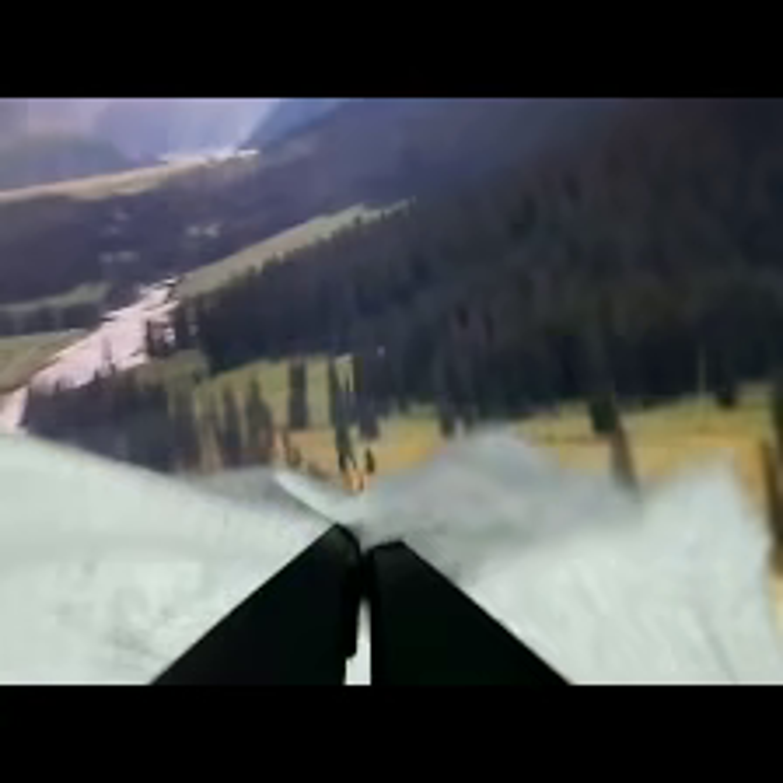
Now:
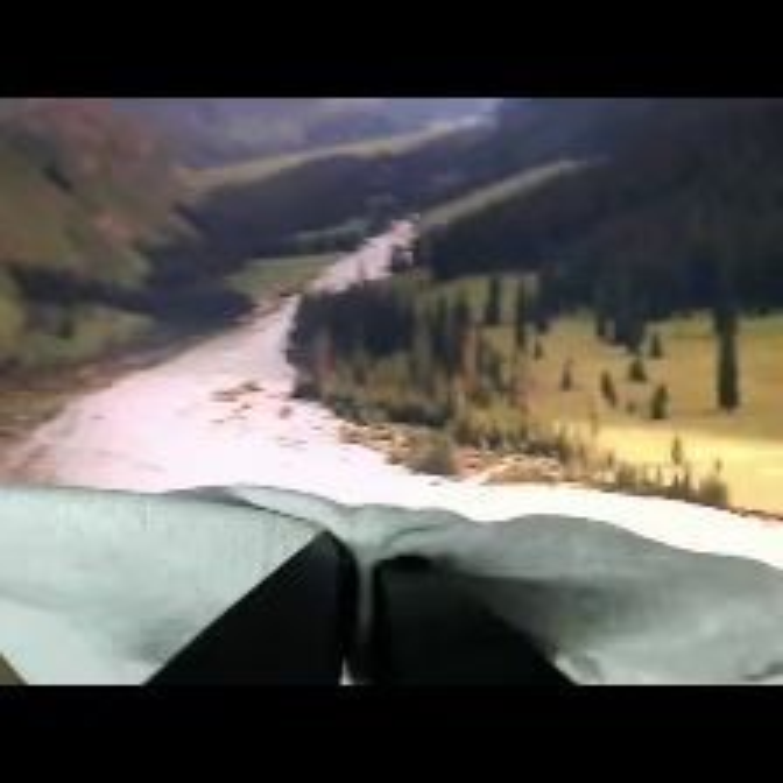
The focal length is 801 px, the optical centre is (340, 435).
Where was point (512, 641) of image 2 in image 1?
on the gripper
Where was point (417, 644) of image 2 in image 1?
on the gripper
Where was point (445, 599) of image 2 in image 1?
on the gripper
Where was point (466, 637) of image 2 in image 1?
on the gripper
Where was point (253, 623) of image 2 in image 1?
on the gripper
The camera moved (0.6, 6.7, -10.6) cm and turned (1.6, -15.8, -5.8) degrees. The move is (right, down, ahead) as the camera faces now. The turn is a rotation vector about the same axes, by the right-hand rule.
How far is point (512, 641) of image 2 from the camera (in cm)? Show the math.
Match in image 1: it moves with the camera, so can't triangulate
Depth: about 11.0 cm
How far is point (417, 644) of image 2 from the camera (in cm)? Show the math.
Match in image 1: it moves with the camera, so can't triangulate
Depth: about 11.1 cm
